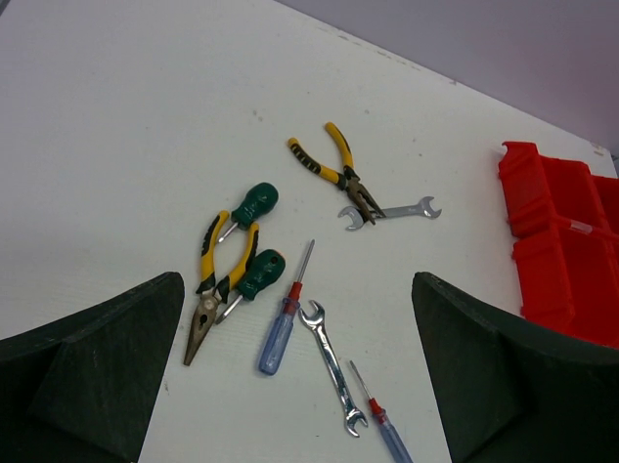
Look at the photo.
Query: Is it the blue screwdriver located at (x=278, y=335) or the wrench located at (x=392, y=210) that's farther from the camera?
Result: the wrench
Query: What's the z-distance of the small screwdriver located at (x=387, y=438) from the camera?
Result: Roughly 0.400 metres from the viewpoint.
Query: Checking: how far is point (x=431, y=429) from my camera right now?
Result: Approximately 0.430 metres.
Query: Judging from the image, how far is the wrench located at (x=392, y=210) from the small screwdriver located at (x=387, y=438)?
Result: It's about 0.282 metres.
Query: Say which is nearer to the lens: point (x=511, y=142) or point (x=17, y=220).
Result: That's point (x=17, y=220).
